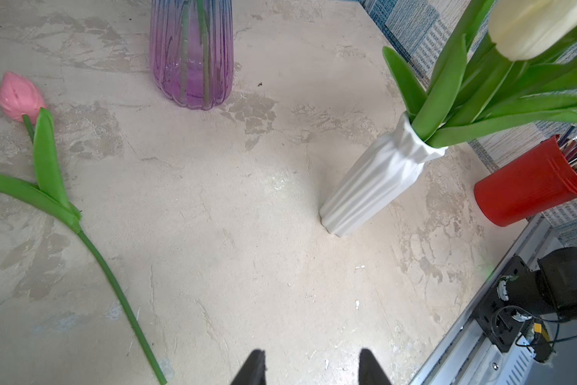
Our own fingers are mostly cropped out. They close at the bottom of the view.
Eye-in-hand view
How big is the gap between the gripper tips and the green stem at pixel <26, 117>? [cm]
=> 37.1 cm in a straight line.
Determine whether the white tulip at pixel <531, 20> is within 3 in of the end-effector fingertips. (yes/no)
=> no
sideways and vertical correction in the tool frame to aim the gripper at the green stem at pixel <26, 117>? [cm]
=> It's 29.6 cm left and 5.4 cm up.
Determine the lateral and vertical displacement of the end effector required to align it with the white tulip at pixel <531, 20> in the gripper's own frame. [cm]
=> Shift 10.6 cm right and 11.2 cm up.
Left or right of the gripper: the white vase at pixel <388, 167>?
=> I'd say right.
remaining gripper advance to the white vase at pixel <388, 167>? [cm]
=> 18.3 cm.
